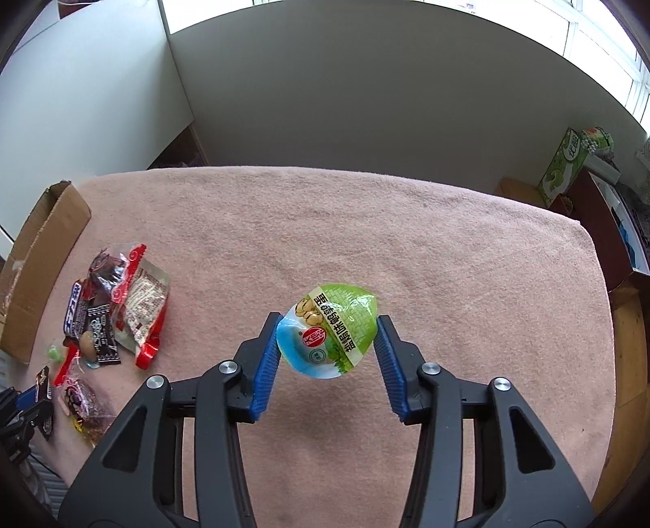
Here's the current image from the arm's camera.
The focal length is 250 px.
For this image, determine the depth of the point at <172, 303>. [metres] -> Approx. 0.161 metres
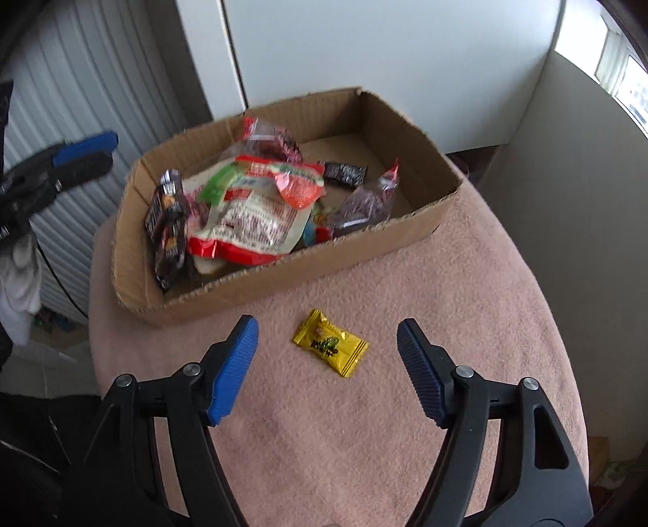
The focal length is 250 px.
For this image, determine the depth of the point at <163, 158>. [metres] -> Approx. 0.218 metres
